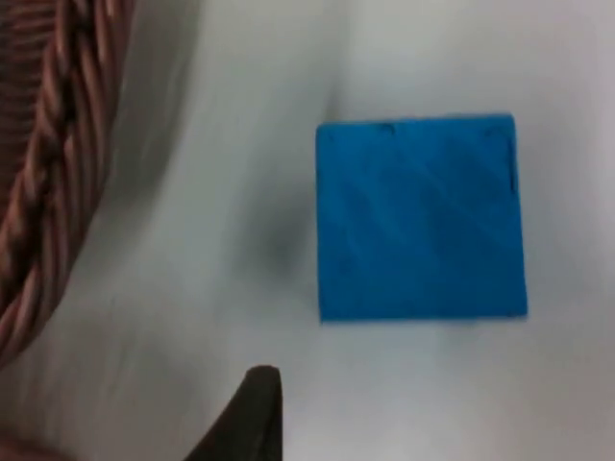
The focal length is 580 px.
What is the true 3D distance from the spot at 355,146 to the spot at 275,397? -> 6.9 centimeters
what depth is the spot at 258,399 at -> 9.7 centimeters
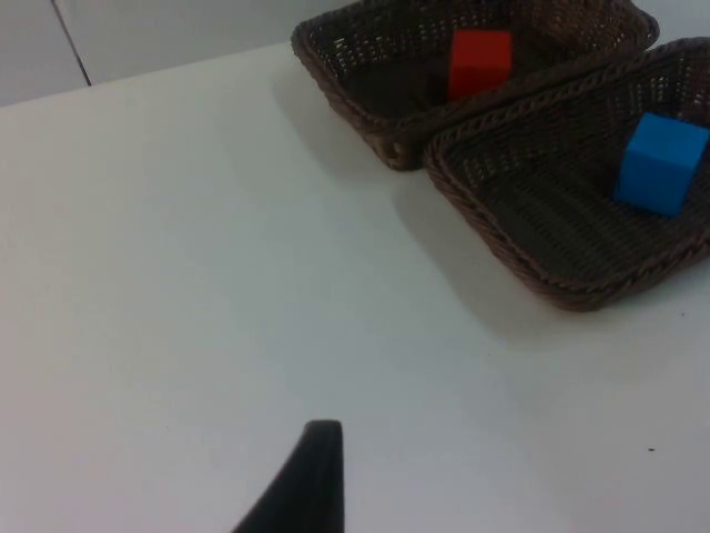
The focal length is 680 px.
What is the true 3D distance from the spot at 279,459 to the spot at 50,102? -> 48.6 centimeters
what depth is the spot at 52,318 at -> 51.9 centimeters
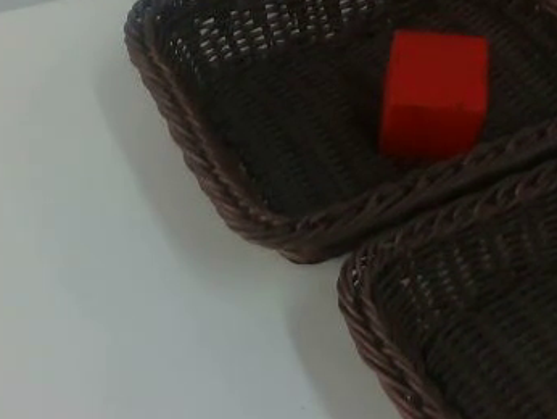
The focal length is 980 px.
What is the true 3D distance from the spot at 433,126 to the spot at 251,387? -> 16.6 centimeters
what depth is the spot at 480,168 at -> 48.2 centimeters
